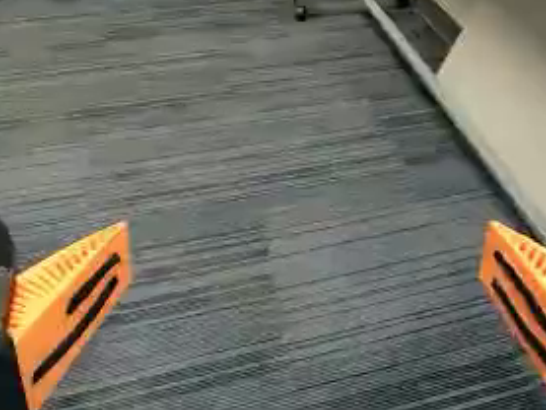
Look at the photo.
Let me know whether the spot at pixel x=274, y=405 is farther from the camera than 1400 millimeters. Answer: No
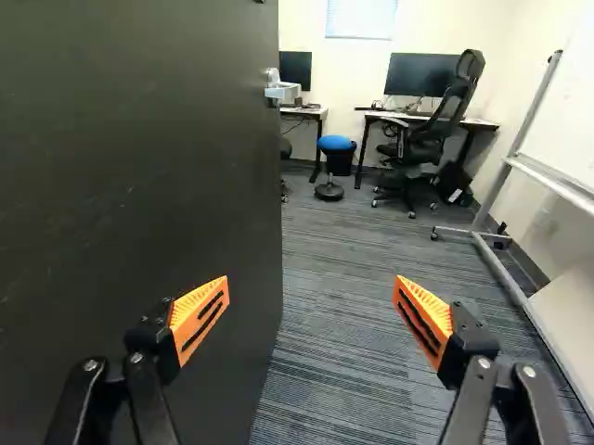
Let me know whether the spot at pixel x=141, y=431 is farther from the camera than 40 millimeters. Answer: Yes
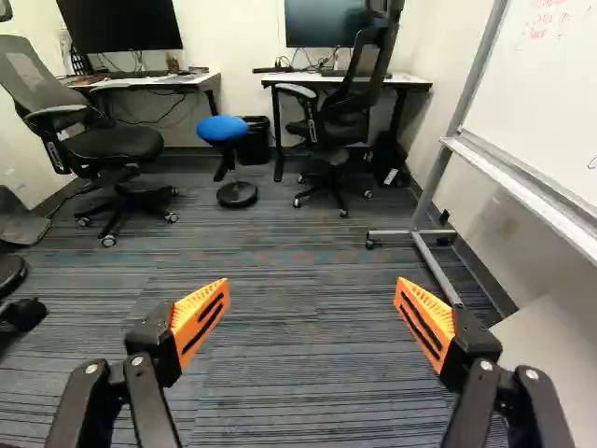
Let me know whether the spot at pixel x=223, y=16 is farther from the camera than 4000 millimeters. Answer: No
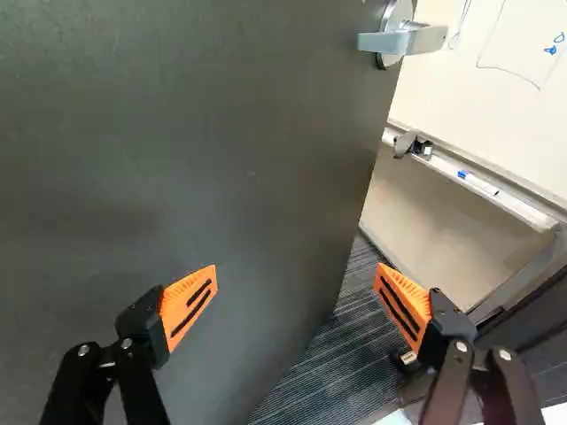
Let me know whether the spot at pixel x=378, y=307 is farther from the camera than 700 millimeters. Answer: Yes
